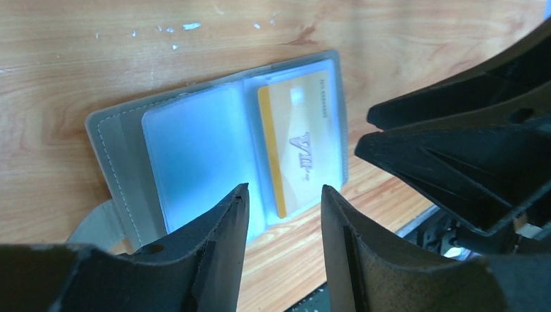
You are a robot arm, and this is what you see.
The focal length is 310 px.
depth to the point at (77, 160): 13.4 cm.
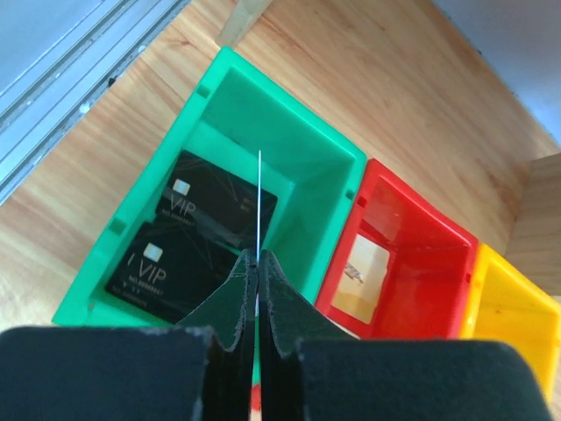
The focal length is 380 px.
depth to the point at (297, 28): 35.6 cm.
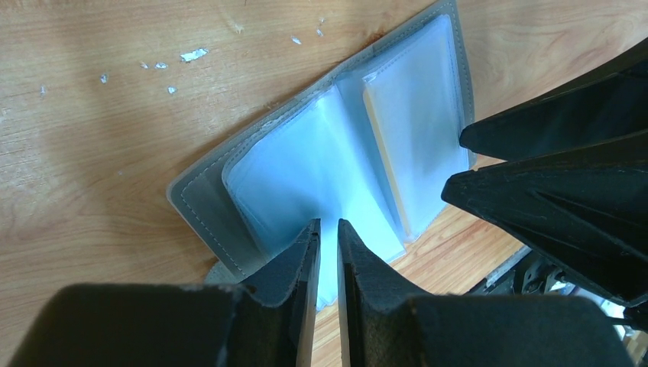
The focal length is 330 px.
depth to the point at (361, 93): 13.3 cm.
